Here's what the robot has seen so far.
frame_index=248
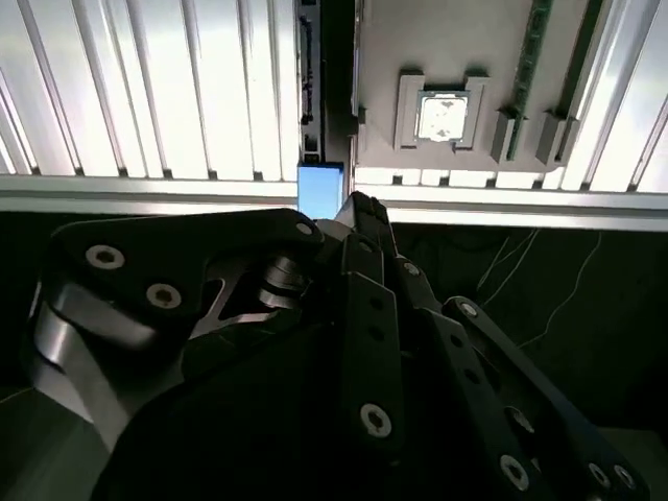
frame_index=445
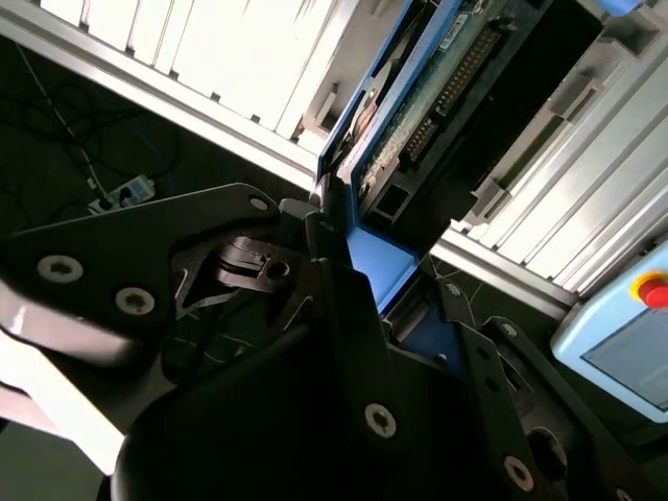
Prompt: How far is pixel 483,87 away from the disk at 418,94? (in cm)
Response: 2.5 cm.

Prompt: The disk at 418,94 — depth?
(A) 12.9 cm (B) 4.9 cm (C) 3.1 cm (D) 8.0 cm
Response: (A)

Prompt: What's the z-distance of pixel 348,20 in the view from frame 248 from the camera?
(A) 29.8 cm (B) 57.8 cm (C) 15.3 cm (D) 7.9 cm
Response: (C)

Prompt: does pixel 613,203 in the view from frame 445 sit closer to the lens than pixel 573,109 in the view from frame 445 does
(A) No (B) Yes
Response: (A)

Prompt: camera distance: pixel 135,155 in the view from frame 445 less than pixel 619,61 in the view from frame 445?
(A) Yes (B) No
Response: (B)

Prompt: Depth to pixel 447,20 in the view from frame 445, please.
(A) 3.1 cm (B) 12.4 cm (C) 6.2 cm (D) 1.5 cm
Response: (B)

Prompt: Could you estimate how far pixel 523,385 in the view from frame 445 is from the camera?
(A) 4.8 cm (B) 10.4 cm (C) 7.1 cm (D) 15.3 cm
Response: (B)

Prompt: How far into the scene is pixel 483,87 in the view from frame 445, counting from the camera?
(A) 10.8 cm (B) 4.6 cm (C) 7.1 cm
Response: (A)

